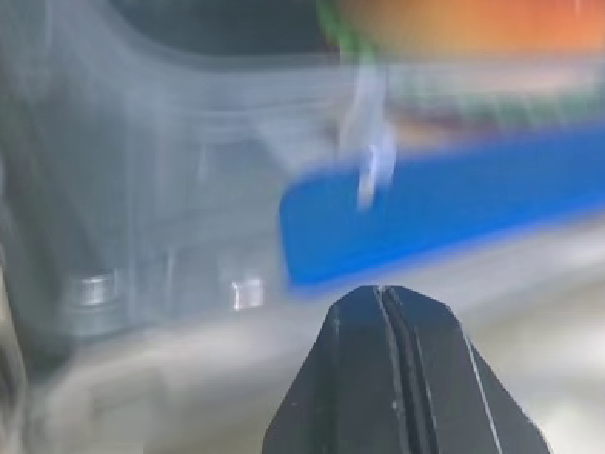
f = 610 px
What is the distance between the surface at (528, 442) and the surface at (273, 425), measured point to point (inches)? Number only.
1.1
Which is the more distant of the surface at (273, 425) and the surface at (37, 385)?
surface at (37, 385)
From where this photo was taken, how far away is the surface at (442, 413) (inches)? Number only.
2.5
